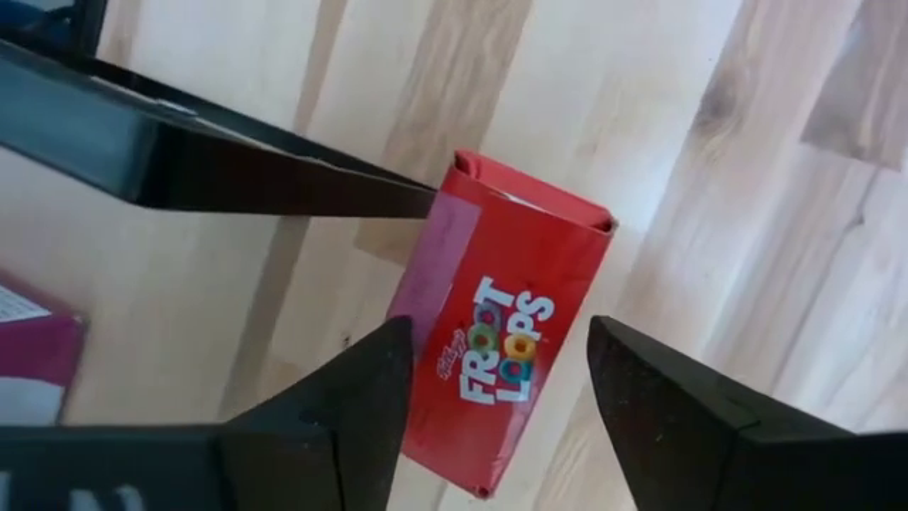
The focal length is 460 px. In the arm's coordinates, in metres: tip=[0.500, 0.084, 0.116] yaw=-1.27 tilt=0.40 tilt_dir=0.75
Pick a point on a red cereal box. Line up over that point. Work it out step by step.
Red cereal box: pixel (505, 361)
Spot straight below the gripper: (503, 335)
Offset right in the image ≈ 0.001 m
Offset up in the image ≈ -0.004 m
Image right, in the arm's axes = (cos(yaw), sin(yaw)) = (cos(-1.27), sin(-1.27)) = (0.296, -0.955)
Image up, in the arm's axes = (-sin(yaw), cos(yaw)) = (0.955, 0.296)
Move = offset right * image right + offset up * image up = 0.001 * (0.296, -0.955) + (-0.004) * (0.955, 0.296) = (-0.004, -0.002) m
Goal = tip + move = (0.500, 0.084) + (-0.004, -0.002) = (0.496, 0.082) m
Length of the move = sqrt((-0.004)^2 + (-0.002)^2) = 0.004 m
Lined up before moving (within 0.02 m)? 0.004 < 0.02, so yes
